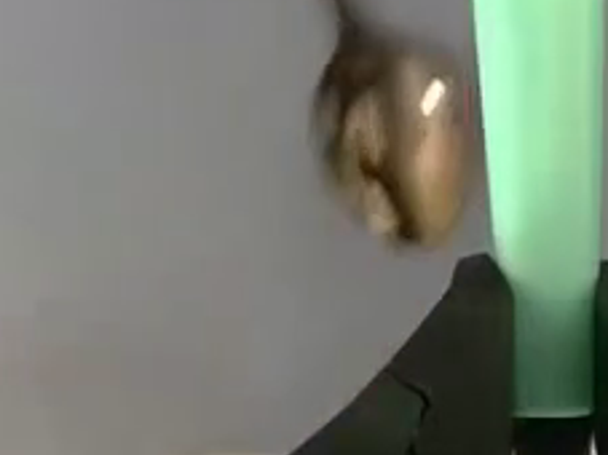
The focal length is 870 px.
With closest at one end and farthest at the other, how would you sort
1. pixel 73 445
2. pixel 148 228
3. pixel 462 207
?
pixel 462 207
pixel 148 228
pixel 73 445

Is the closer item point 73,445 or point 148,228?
point 148,228

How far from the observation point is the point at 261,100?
0.771ft

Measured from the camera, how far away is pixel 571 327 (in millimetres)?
95

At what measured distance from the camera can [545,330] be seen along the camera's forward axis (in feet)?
0.31

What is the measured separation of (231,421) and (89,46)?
11.5 centimetres

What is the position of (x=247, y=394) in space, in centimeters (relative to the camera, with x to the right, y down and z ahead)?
(-1.5, 4.8, 26.6)

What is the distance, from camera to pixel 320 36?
22.6 centimetres

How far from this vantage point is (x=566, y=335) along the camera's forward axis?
3.74 inches

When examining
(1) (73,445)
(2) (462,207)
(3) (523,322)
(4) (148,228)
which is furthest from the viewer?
(1) (73,445)

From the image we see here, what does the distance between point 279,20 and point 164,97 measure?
3.8cm

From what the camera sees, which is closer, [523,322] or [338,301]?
[523,322]

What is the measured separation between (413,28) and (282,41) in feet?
0.11

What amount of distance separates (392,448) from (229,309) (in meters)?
0.20

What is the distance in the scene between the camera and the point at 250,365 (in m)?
0.26

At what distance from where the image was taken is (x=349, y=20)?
22.3 cm

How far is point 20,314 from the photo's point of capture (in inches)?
10.62

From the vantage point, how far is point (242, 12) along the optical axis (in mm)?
228

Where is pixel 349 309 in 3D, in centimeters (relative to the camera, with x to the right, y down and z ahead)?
(1.4, 2.3, 25.0)

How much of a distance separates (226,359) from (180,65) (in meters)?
0.09

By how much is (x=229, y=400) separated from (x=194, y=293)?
0.04 meters

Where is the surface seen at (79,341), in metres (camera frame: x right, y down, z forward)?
(-0.063, 0.032, 0.269)
